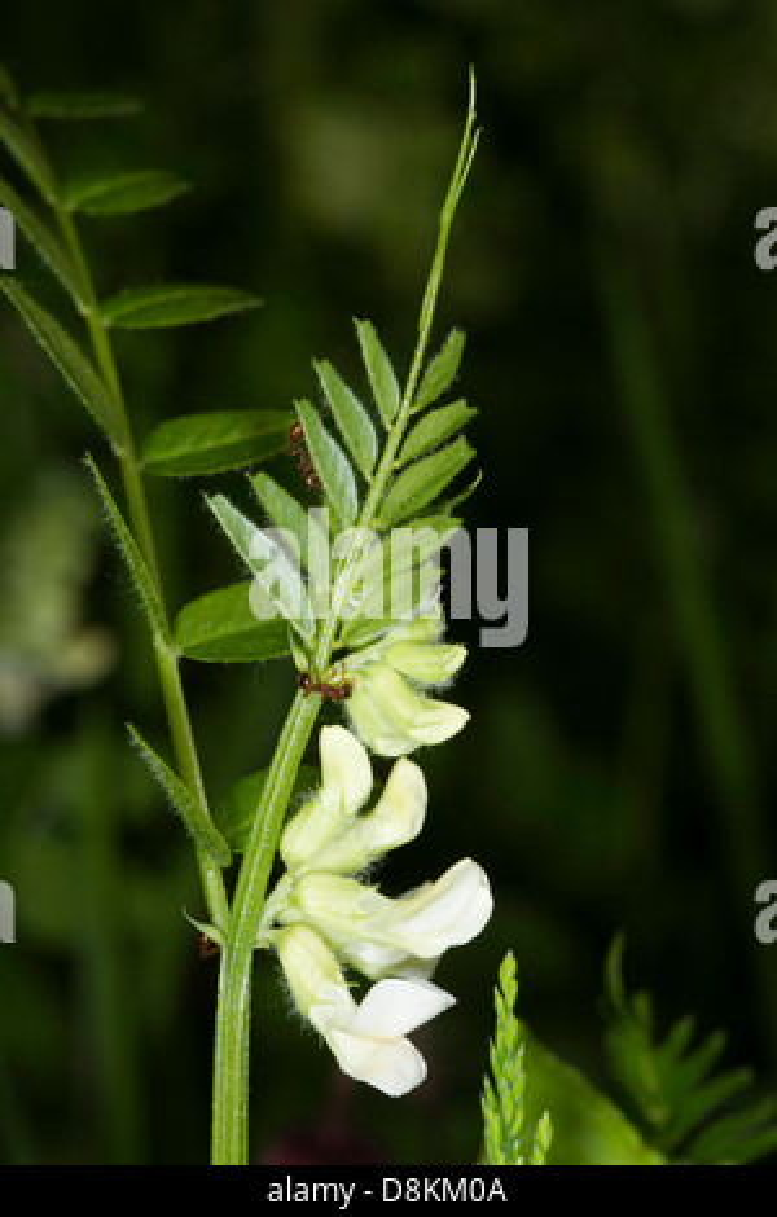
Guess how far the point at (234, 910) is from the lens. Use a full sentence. Measured from the camera, the point at (234, 910) is 234 millimeters away.
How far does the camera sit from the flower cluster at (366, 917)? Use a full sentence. Looking through the camera, the flower cluster at (366, 917) is about 247 millimeters away.
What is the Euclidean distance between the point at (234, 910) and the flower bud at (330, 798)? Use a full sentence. Measured in 3D, the distance from the point at (234, 910) to the flower bud at (330, 798) is 17 millimeters.
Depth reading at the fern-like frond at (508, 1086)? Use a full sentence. The fern-like frond at (508, 1086) appears at a camera distance of 235 millimeters.
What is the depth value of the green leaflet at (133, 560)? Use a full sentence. From the look of it, the green leaflet at (133, 560) is 239 millimeters from the camera.
